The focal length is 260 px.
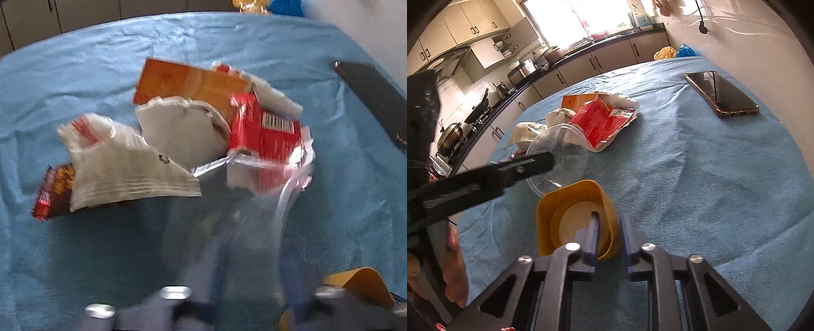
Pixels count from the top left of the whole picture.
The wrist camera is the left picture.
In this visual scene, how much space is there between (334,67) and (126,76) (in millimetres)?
270

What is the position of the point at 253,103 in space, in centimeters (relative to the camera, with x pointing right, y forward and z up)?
(3.6, 18.5, 4.7)

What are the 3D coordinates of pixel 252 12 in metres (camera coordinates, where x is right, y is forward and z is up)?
(0.125, 0.655, 0.459)

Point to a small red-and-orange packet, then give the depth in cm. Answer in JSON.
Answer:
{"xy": [51, 192], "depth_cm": 15.3}

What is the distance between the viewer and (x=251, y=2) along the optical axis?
69.8 cm

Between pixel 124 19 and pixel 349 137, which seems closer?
pixel 349 137

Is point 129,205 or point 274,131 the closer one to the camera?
point 129,205

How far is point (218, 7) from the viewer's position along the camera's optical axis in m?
1.222

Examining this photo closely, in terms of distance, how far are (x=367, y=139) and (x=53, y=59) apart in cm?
43.9

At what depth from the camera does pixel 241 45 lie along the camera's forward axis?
0.326 meters

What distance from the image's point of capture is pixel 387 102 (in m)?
0.254

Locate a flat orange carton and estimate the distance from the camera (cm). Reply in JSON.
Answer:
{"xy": [180, 84], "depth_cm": 21.2}

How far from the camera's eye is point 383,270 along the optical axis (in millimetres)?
141

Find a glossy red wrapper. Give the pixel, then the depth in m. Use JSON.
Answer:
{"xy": [267, 134], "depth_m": 0.207}

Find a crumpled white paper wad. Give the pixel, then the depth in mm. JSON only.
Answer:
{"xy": [180, 134], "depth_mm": 165}

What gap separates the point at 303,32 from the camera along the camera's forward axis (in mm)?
371

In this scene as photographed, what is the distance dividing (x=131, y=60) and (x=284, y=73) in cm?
19.3

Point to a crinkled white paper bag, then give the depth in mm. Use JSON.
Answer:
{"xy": [122, 167], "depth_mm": 118}

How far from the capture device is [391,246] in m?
0.152

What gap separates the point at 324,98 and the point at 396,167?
111mm

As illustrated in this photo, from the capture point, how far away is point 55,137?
8.76 inches

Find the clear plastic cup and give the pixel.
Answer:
(238, 208)
